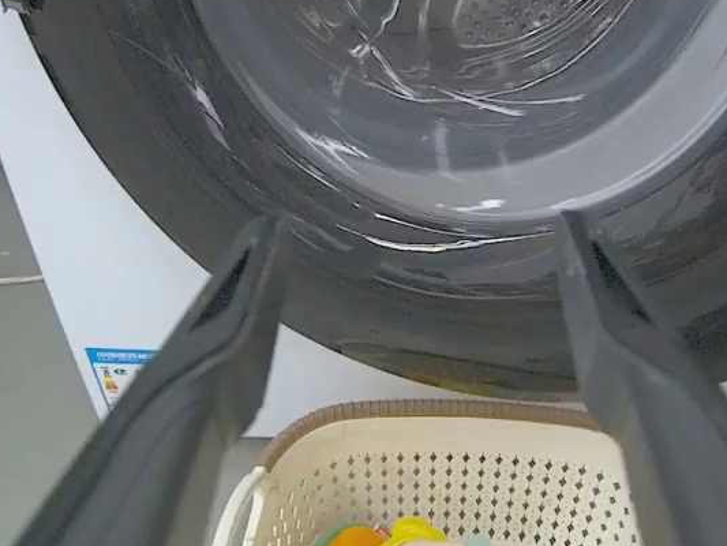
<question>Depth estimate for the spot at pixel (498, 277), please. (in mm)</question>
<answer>428 mm</answer>
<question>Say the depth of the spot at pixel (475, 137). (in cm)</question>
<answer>43.8 cm</answer>
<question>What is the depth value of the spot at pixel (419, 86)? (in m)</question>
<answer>0.433 m</answer>
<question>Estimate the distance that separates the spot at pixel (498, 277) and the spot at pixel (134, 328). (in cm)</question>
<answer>30.2 cm</answer>
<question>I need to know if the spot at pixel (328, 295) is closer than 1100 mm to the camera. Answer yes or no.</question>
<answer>yes</answer>
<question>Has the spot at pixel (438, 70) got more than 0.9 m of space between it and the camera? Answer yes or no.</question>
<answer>no</answer>
